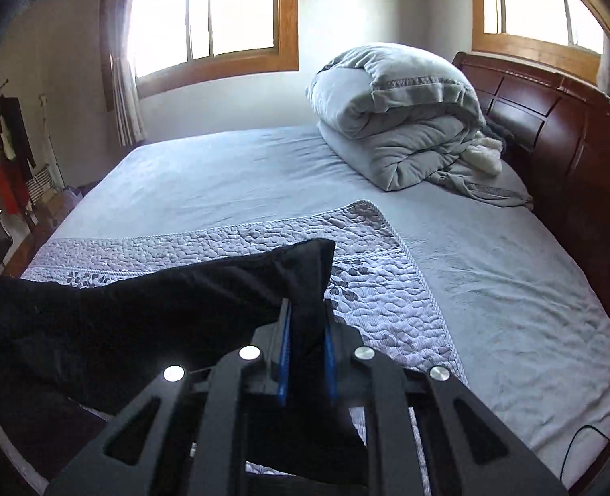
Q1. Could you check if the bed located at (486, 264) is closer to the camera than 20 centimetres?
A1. No

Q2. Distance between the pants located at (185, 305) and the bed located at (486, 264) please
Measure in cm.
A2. About 59.1 centimetres apart.

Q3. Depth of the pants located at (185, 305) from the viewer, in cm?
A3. Around 14.6 centimetres.

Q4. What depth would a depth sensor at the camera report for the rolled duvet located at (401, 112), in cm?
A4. It's roughly 71.5 centimetres from the lens.

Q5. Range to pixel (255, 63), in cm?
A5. It's 147.4 centimetres away.

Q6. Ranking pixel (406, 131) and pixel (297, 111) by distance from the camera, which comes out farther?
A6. Pixel (297, 111) sits farther back.

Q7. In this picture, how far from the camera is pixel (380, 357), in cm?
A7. I'd estimate 7.4 centimetres.

